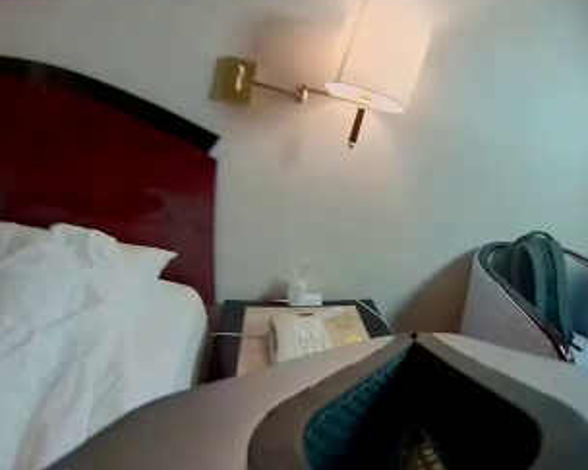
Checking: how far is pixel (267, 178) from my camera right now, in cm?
Close to 93.9 centimetres.
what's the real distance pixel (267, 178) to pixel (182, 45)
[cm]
About 47.9 centimetres apart.
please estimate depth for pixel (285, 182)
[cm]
The camera is 94.4 centimetres from pixel (285, 182).
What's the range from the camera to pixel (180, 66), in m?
It's roughly 0.823 metres from the lens.
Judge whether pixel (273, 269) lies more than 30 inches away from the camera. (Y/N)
Y
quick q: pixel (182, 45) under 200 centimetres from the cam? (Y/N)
Y
